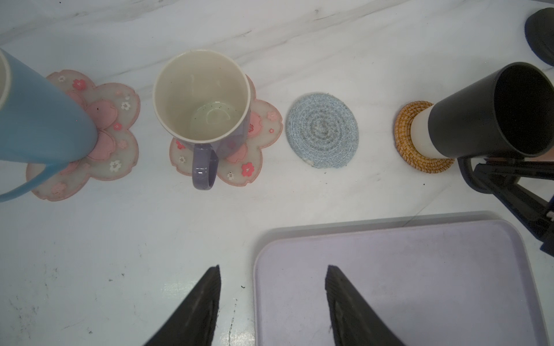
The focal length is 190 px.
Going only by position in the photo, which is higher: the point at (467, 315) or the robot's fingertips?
The robot's fingertips are higher in the photo.
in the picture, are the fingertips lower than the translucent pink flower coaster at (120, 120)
Yes.
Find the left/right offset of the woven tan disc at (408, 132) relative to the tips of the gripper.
Maybe 7.9 inches right.
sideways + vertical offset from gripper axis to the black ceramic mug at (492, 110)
Shift 8.2 inches right and 2.0 inches up.
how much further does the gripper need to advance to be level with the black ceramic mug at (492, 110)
About 4.9 inches.
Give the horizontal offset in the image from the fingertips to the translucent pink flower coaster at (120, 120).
I'd say 7.8 inches left.
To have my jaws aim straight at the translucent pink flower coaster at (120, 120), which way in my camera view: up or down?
The gripper should go up.
